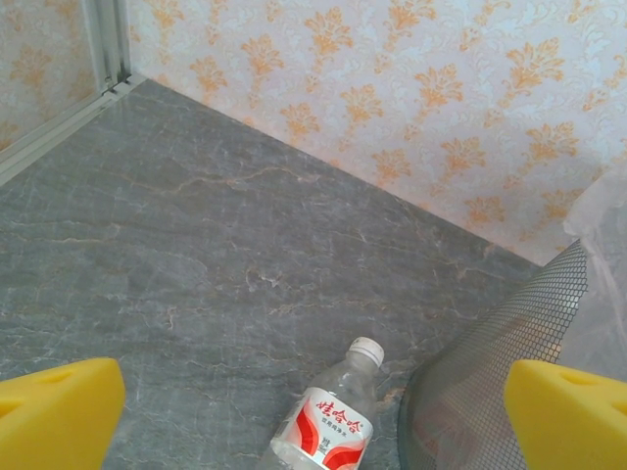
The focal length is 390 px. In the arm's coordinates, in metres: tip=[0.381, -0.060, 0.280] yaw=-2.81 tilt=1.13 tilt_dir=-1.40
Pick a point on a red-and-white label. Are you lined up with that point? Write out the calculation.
Red-and-white label: pixel (328, 426)
Where the gripper would land if it went straight down: below the picture
Gap right in the picture: about 0.079 m
Gap up in the picture: about 0.033 m
Picture right, in the arm's axes = (cos(yaw), sin(yaw)) = (cos(-2.81), sin(-2.81)) = (-0.946, -0.326)
Picture up, in the arm's axes = (-sin(yaw), cos(yaw)) = (0.326, -0.946)
Move = gap right * picture right + gap up * picture up = 0.079 * (-0.946, -0.326) + 0.033 * (0.326, -0.946) = (-0.064, -0.057) m
Target = tip + move = (0.381, -0.060) + (-0.064, -0.057) = (0.317, -0.117) m
Distance to move = sqrt((-0.064)^2 + (-0.057)^2) = 0.086 m
Lined up (within 0.02 m)? 0.086 >= 0.02, so no
